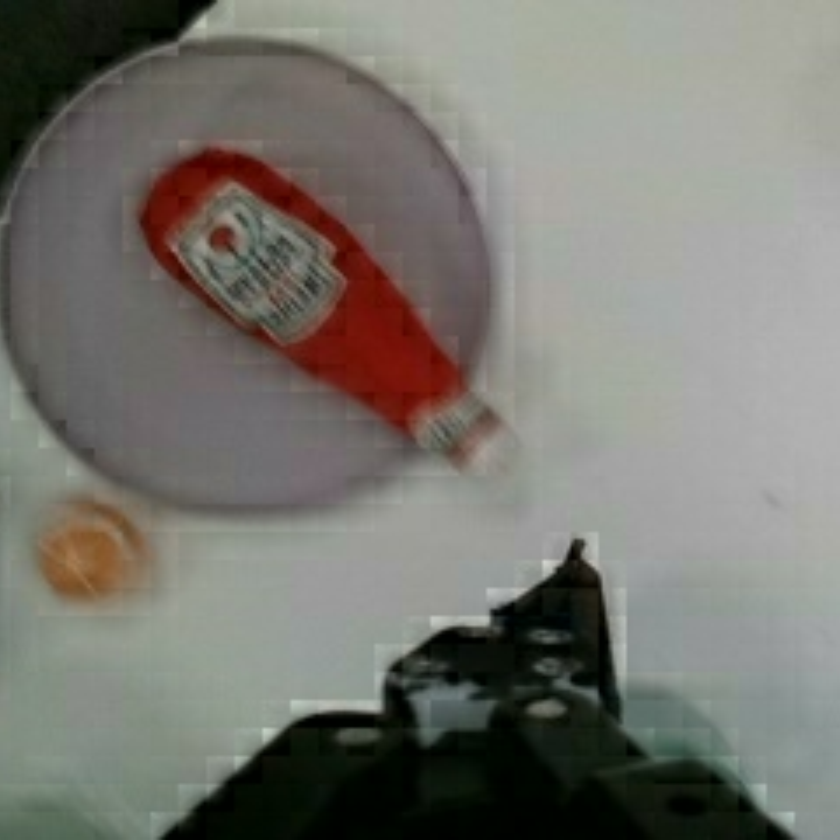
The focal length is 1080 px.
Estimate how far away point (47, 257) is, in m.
0.555
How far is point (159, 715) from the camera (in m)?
0.574
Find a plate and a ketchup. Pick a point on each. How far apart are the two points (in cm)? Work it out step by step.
Plate: at (134, 400), depth: about 56.7 cm
Ketchup: at (313, 306), depth: about 54.2 cm
Offset in the image plane: about 10.9 cm
Depth offset = 56.7 - 54.2 = 2.5 cm
Total distance = sqrt(offset in the image plane^2 + depth offset^2) = sqrt(10.9^2 + 2.5^2) = 11.2 cm
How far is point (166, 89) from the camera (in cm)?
55.1
